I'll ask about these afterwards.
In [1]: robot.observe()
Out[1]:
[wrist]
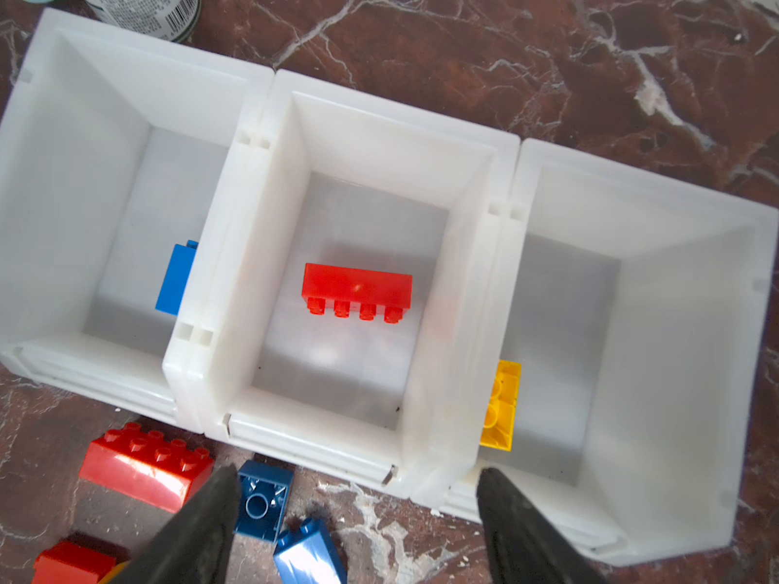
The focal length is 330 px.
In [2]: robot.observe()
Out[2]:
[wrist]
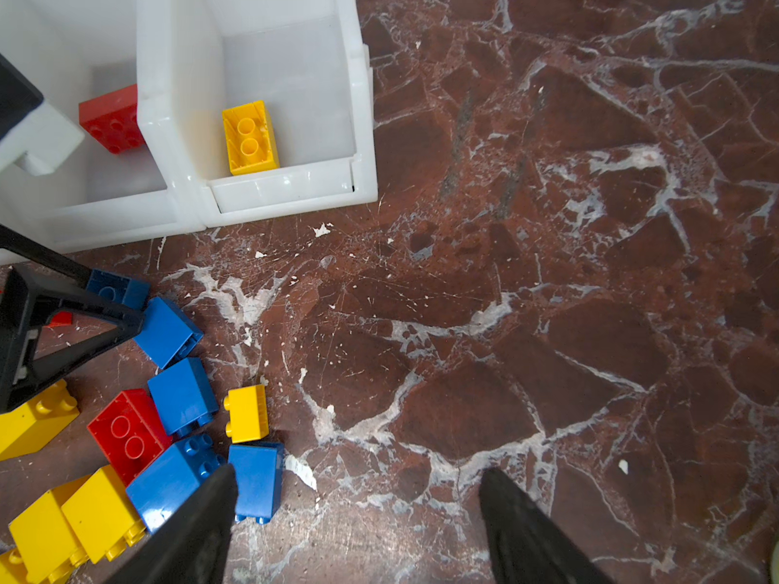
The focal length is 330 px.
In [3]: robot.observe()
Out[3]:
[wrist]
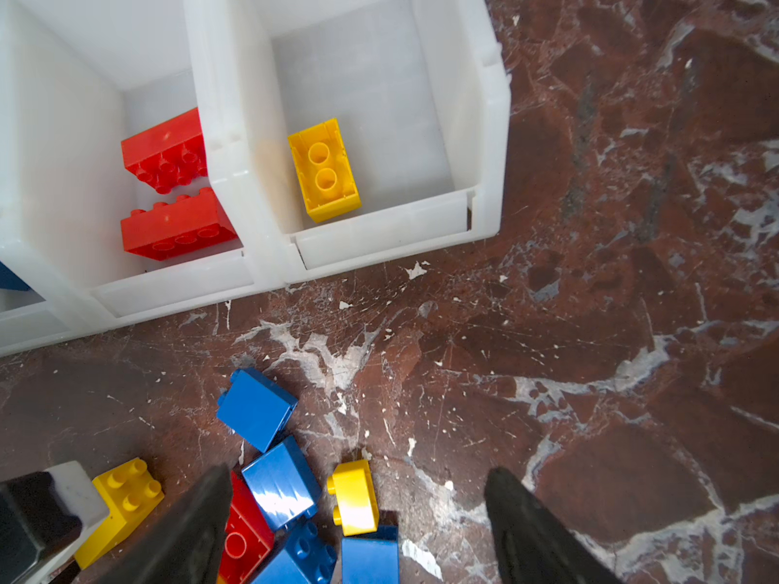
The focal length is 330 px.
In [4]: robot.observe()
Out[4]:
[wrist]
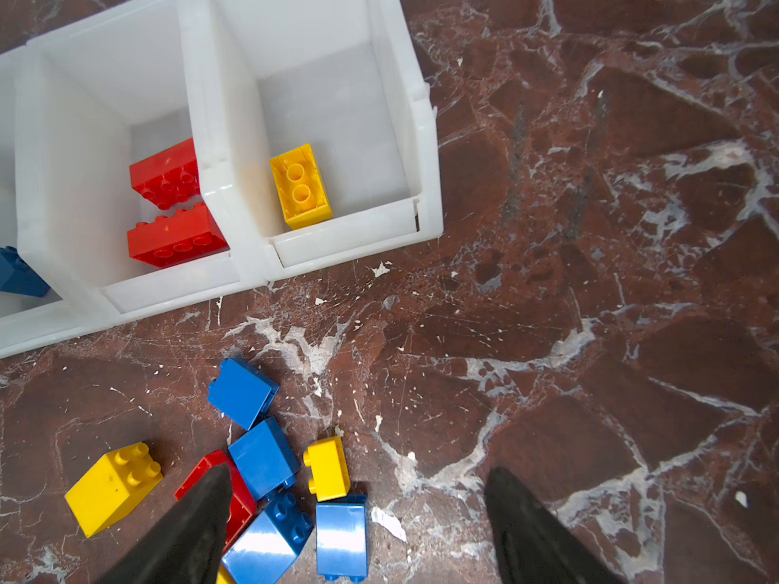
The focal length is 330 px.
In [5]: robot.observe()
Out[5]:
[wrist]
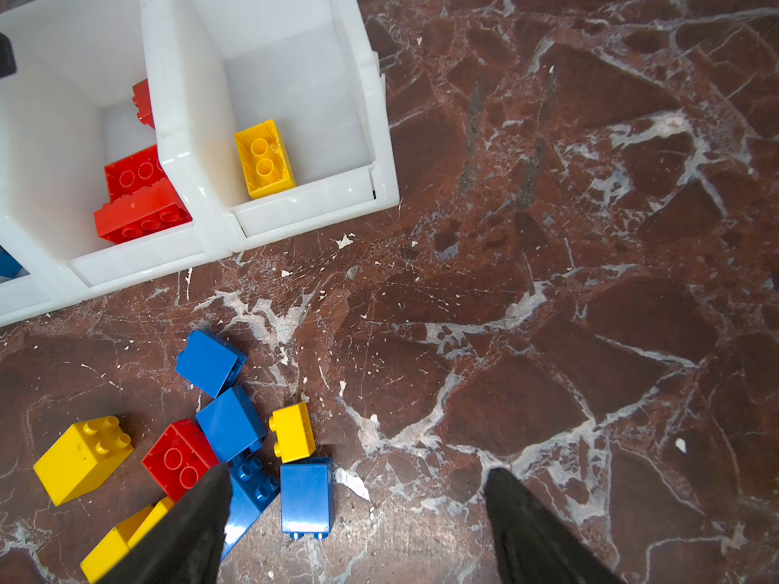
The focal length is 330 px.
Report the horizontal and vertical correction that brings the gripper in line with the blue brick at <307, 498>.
Left: 2.8 cm, then down: 11.6 cm
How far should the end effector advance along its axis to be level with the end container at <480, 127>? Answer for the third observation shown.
About 9.5 cm
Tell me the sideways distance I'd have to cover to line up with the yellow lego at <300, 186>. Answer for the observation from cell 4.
Left: 3.5 cm
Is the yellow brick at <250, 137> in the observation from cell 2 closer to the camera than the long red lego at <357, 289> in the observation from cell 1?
No
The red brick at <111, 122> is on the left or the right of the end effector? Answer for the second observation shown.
Left
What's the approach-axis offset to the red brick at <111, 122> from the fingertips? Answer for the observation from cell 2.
About 21.2 cm
